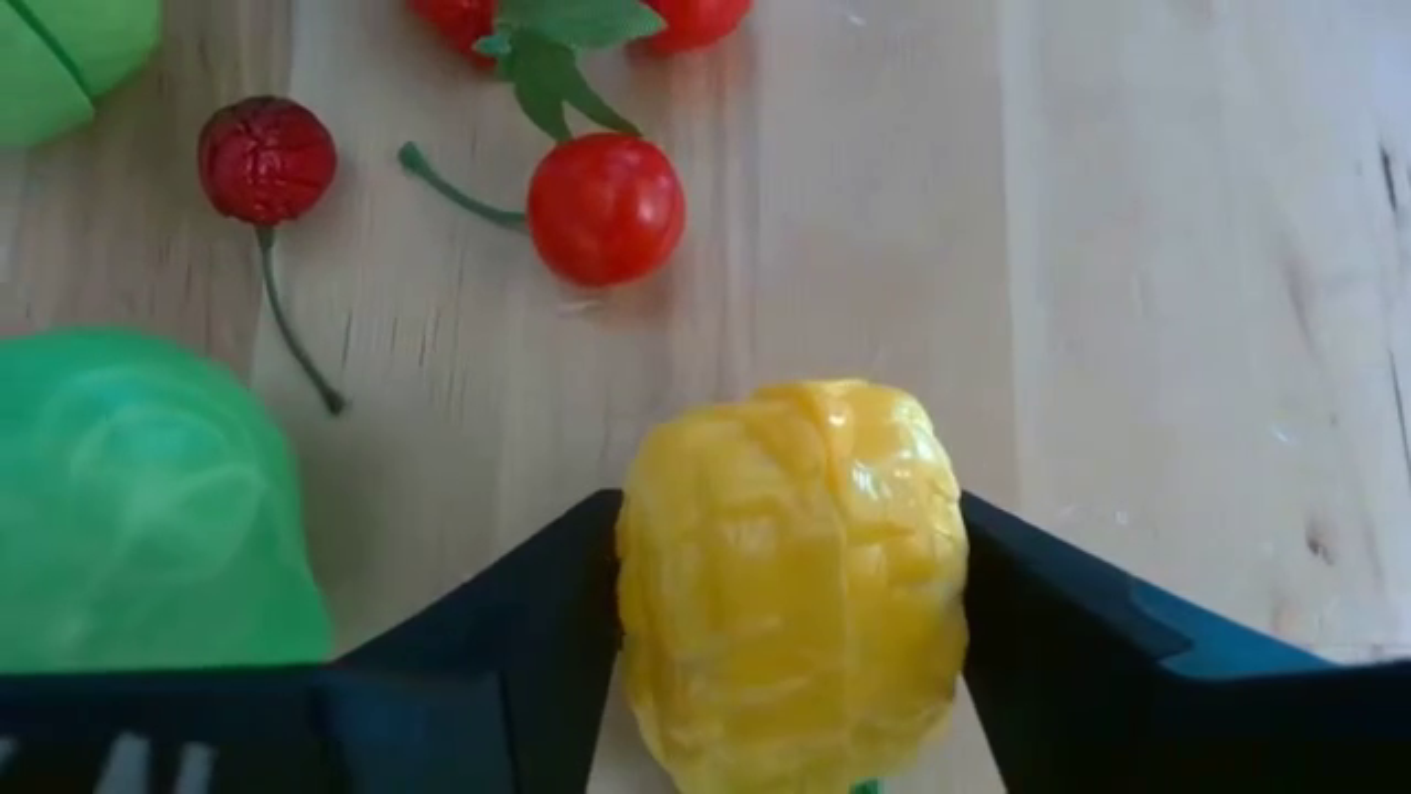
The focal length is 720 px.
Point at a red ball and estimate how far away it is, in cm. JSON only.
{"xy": [267, 142], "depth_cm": 11.6}
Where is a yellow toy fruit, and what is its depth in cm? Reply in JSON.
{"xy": [790, 530], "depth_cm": 7.9}
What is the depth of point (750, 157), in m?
0.13
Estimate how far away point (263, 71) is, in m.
0.13
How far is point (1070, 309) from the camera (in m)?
0.13
